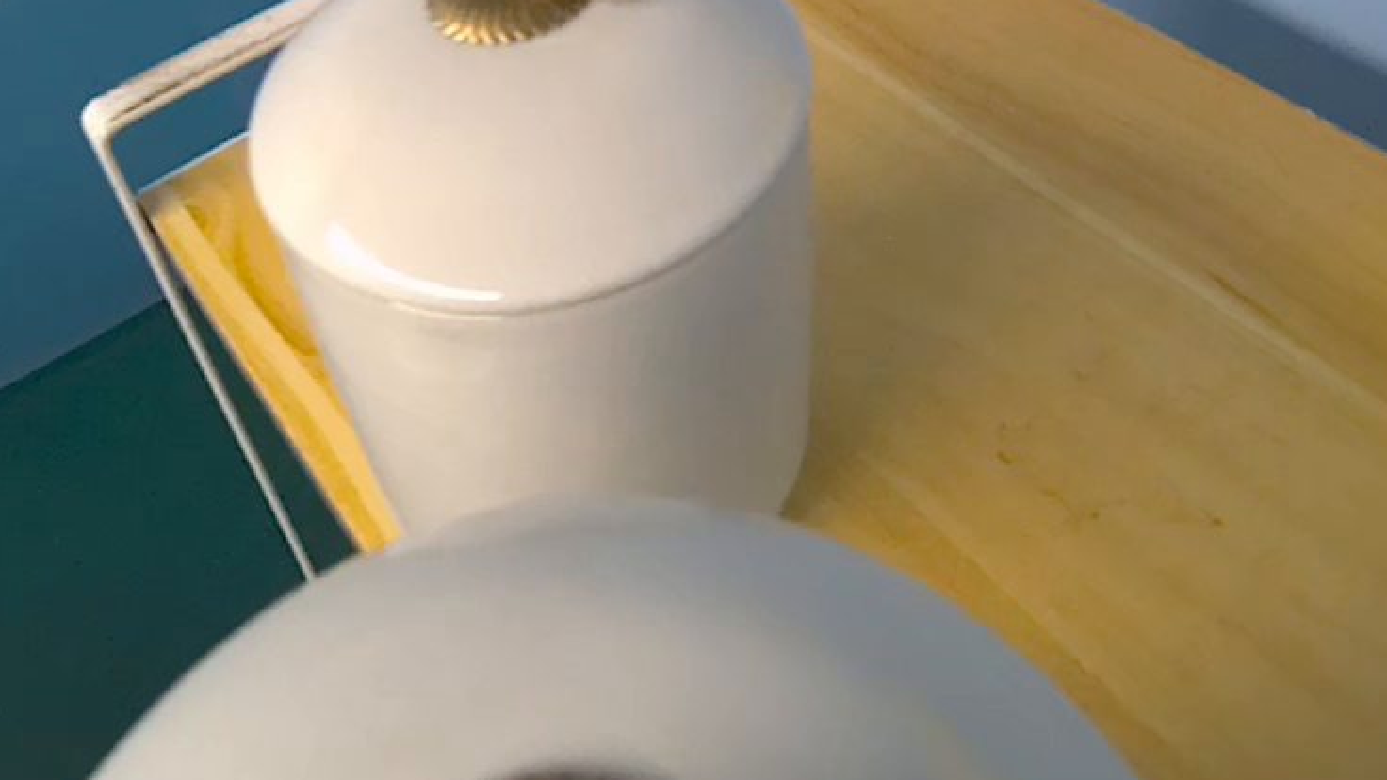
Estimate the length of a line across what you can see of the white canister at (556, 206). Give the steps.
Actual size ≈ 6.6 cm
Endpoints: (269, 223), (811, 191)
Apparent size = √((811 - 269)² + (223 - 191)²) = 543 px
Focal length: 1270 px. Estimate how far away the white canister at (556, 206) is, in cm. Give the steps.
Distance from the camera = focal length · actual size / apparent size = 1270 · 6.6 / 543 = 15.4 cm
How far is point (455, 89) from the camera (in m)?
0.150
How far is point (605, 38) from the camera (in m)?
0.151
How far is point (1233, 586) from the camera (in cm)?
18.4
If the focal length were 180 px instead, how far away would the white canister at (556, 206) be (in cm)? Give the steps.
Distance from the camera = focal length · actual size / apparent size = 180 · 6.6 / 543 = 2.2 cm
